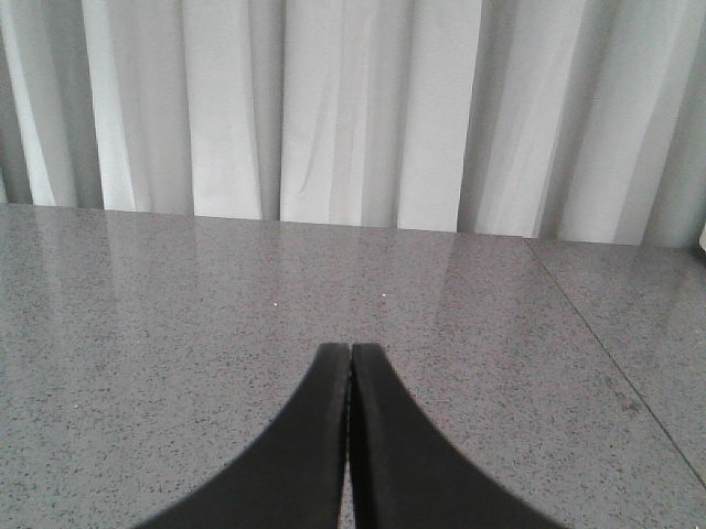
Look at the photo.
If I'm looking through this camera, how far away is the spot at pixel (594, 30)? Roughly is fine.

73 centimeters.

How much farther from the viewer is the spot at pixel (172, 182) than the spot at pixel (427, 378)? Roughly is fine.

33 centimeters.

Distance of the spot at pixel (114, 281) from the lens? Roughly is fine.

64 centimeters.

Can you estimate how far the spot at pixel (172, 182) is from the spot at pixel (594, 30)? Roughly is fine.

65 centimeters.

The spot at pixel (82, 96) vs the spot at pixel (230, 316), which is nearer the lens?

The spot at pixel (230, 316).

